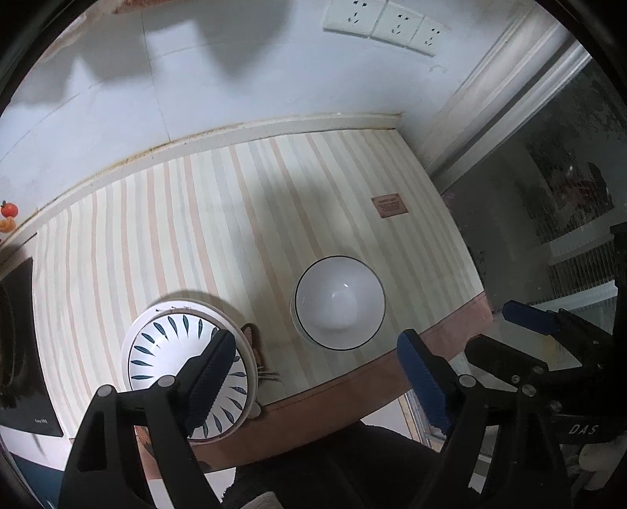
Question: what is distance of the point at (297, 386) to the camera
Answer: 33.2 cm

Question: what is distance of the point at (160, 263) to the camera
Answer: 33.5 cm

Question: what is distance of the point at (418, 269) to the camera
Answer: 43.2 cm

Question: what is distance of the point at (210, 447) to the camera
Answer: 27.1 cm

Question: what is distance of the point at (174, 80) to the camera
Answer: 24.0 cm

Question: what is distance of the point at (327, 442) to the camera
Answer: 30.2 cm

